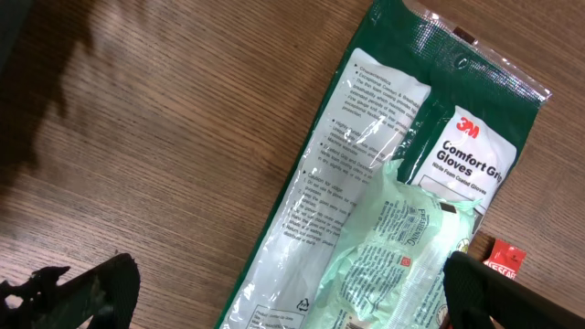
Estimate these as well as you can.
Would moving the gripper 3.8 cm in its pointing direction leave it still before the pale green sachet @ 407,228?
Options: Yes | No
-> Yes
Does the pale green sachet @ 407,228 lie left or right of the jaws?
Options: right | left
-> right
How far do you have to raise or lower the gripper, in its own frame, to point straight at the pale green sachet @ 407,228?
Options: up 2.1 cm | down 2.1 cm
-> down 2.1 cm
